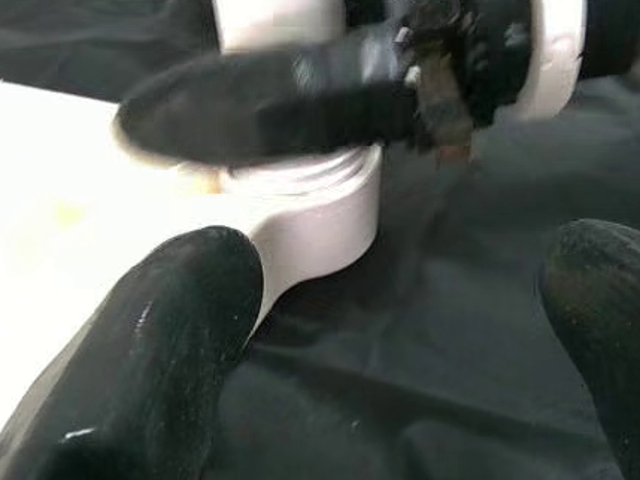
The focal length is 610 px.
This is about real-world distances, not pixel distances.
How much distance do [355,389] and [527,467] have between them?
52 mm

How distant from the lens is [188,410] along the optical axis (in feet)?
0.230

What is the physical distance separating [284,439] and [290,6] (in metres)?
0.119

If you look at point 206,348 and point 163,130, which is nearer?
point 206,348

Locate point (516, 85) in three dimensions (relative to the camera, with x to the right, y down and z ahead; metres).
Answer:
(0.049, -0.039, 0.149)

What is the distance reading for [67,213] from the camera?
20.8cm

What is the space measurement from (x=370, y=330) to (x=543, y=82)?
3.77 inches

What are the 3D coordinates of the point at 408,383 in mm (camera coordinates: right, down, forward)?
(27, 43, 183)

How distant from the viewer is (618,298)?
0.075 m

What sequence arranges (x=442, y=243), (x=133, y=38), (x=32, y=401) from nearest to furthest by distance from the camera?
(x=32, y=401) < (x=442, y=243) < (x=133, y=38)

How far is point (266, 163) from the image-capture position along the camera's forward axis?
173 millimetres

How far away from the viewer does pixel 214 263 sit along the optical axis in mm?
86

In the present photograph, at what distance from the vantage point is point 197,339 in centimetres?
7.4

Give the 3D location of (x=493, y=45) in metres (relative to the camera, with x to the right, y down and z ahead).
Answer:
(0.041, -0.046, 0.139)

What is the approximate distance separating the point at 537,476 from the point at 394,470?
3.7 centimetres

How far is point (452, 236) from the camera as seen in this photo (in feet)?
0.745

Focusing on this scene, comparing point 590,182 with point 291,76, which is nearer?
point 291,76

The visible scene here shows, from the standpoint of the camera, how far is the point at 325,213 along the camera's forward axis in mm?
182

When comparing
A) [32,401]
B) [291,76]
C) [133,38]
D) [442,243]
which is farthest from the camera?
[133,38]

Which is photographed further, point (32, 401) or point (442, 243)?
point (442, 243)

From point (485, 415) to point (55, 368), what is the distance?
0.133 metres

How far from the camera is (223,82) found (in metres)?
0.155

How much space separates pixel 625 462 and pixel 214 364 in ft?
0.178
